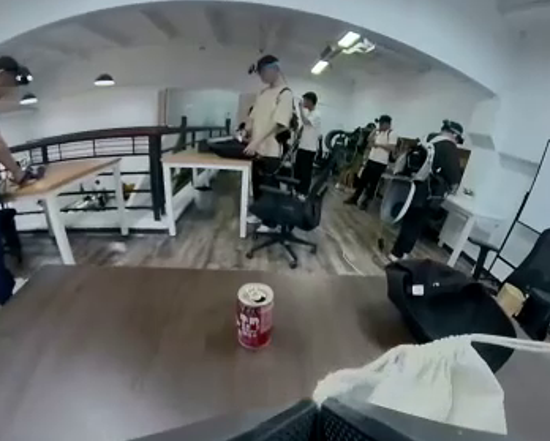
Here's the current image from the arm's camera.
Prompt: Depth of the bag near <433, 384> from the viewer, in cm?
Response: 12.2 cm.

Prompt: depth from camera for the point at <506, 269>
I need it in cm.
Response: 182.4 cm.

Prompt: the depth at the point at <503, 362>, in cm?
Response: 24.1 cm.

